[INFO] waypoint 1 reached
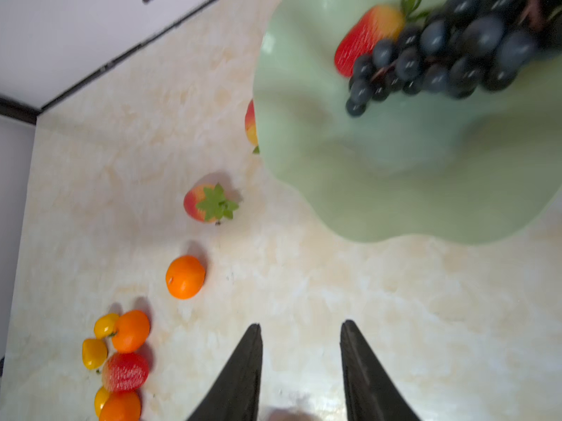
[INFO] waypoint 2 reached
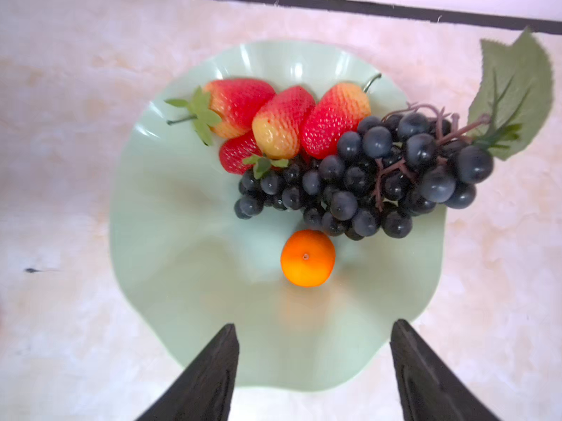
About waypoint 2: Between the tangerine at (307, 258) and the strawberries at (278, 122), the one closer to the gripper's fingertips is the tangerine.
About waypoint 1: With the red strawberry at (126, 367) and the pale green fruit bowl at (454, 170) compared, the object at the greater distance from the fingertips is the red strawberry.
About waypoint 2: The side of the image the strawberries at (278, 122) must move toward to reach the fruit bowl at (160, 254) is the left.
